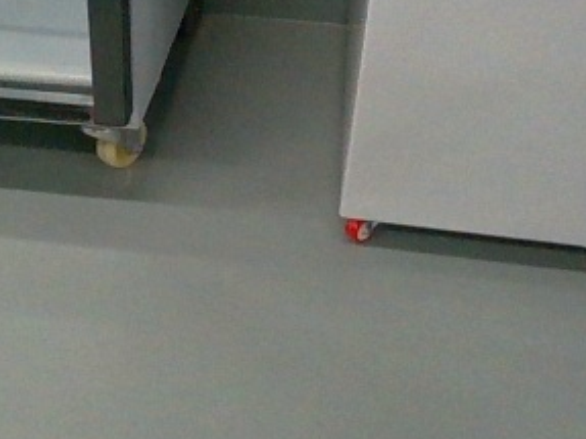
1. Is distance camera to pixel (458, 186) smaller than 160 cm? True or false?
true
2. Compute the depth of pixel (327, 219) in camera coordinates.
95.2 cm
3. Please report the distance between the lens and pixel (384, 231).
94.3 cm
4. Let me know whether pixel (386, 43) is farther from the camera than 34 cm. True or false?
true
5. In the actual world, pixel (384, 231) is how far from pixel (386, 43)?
28.0 cm
